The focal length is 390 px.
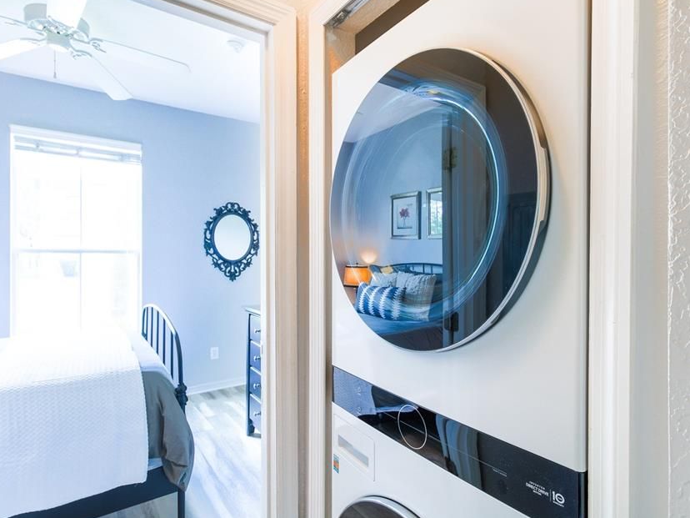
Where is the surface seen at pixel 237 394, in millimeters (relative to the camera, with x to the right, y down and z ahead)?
(-986, 1251, 3698)

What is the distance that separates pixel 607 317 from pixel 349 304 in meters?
0.56

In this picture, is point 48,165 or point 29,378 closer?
point 29,378

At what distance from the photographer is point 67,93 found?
3163 millimetres

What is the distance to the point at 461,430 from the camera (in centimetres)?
66

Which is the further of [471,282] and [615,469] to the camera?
[471,282]

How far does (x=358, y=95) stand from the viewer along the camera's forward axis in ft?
2.99

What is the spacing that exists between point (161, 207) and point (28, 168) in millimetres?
910

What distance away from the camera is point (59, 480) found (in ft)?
5.33

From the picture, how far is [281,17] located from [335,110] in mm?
345

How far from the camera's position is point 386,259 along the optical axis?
818mm

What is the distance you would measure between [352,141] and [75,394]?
1599 mm

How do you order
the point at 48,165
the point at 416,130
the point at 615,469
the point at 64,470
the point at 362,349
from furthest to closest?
1. the point at 48,165
2. the point at 64,470
3. the point at 362,349
4. the point at 416,130
5. the point at 615,469

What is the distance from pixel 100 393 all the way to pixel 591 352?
1882mm

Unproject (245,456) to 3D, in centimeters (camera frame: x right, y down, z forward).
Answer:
(-64, 130, 261)

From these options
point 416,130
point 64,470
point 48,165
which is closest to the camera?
point 416,130

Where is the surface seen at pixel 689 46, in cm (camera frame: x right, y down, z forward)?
(38, -23, 41)

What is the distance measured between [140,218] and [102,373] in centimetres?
198

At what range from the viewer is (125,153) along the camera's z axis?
339cm

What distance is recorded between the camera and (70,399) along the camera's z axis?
5.49 ft

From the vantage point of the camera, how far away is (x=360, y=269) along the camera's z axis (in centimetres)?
89

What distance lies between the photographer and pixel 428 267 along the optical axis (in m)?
0.71
